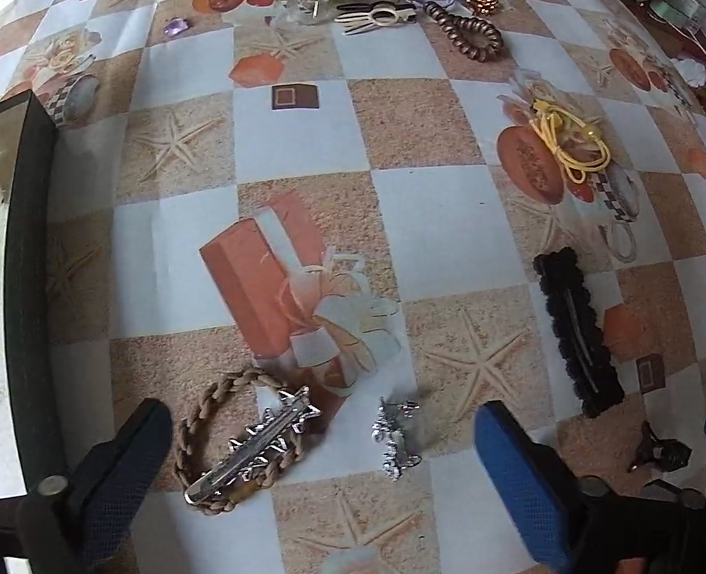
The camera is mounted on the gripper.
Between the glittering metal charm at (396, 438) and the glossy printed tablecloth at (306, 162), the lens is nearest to the glittering metal charm.
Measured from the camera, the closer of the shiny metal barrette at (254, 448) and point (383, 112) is the shiny metal barrette at (254, 448).
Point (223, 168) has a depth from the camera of 17.9 centimeters.
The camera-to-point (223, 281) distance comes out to 16.2 centimeters.
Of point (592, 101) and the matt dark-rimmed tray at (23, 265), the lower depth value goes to the matt dark-rimmed tray at (23, 265).
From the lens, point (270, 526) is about 13.3 centimeters away.
